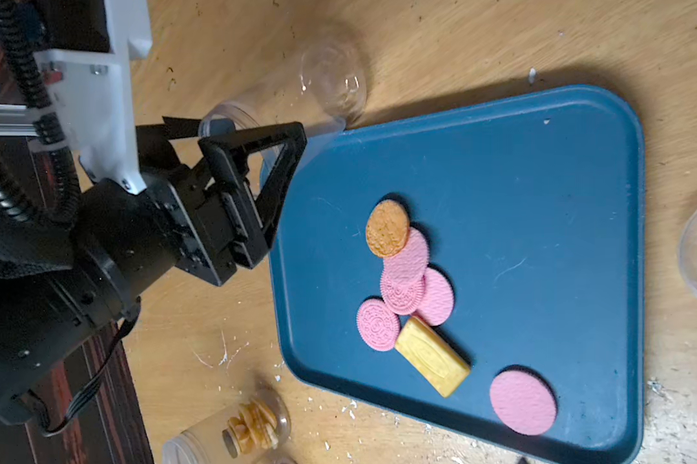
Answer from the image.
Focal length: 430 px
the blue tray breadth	30.4 cm.
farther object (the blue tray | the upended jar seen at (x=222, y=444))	The upended jar.
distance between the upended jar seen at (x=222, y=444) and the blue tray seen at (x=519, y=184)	35.4 cm.
